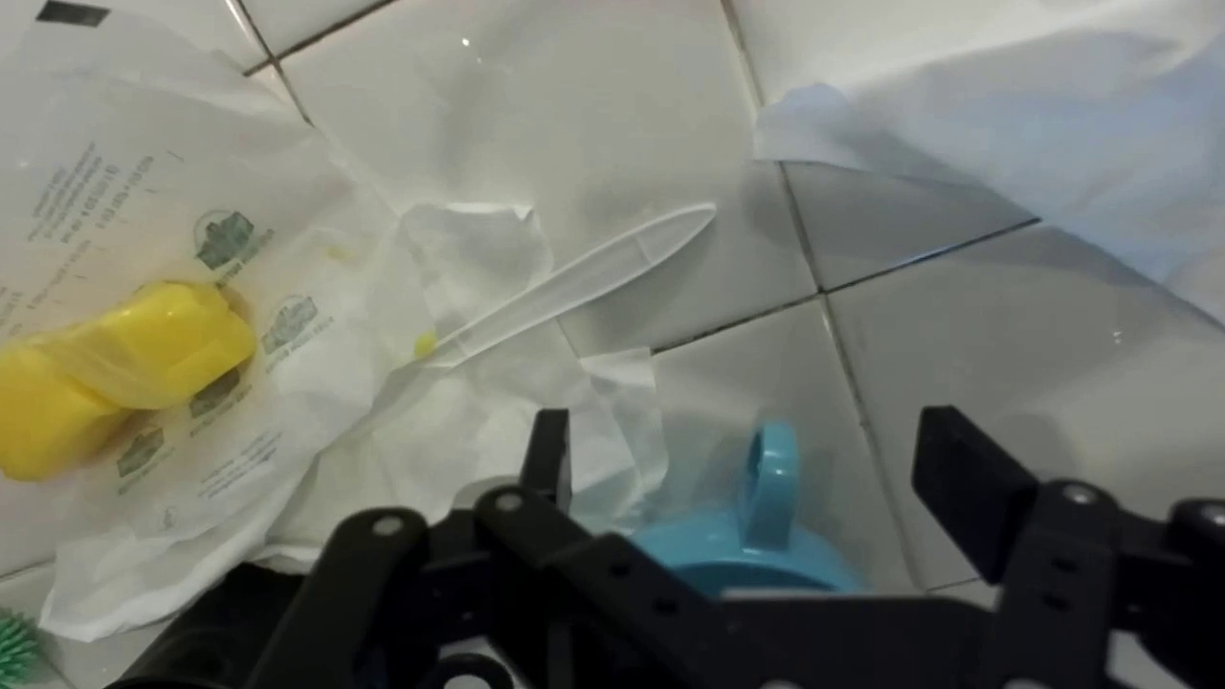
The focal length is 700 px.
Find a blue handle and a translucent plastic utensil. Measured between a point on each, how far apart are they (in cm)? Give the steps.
Blue handle: at (771, 472), depth ≈ 17.1 cm
Translucent plastic utensil: at (644, 247), depth ≈ 19.1 cm
Gap in the image plane ≈ 6.5 cm
Depth gap = 19.1 - 17.1 = 2.0 cm
Distance = sqrt(gap in the image plane^2 + depth gap^2) = sqrt(6.5^2 + 2.0^2) = 6.8 cm
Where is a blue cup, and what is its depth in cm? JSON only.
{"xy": [738, 546], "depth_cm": 17.7}
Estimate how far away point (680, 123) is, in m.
0.178
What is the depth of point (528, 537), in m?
0.107
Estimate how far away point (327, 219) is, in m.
0.194
